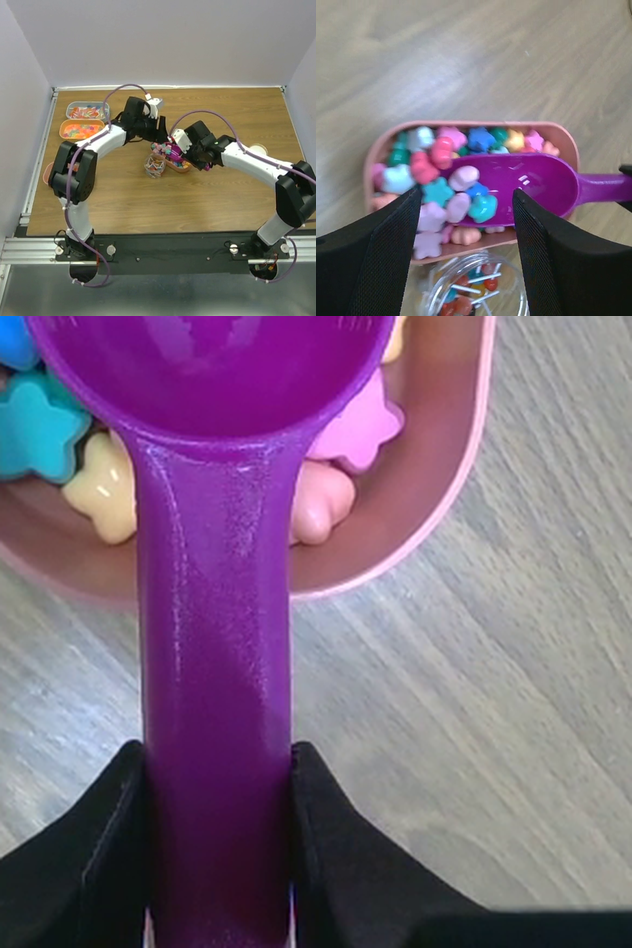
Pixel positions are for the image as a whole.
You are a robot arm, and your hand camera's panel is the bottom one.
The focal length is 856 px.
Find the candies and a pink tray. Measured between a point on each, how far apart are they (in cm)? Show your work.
Candies: pixel (28, 427), depth ≈ 17.2 cm
Pink tray: pixel (487, 341), depth ≈ 16.1 cm
Offset in the image plane ≈ 9.1 cm
Depth offset = 17.2 - 16.1 = 1.1 cm
Distance = √(offset in the image plane² + depth offset²) = √(9.1² + 1.1²) = 9.2 cm
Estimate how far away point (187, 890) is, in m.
0.12
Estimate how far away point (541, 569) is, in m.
0.23
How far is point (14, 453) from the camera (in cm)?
17.5
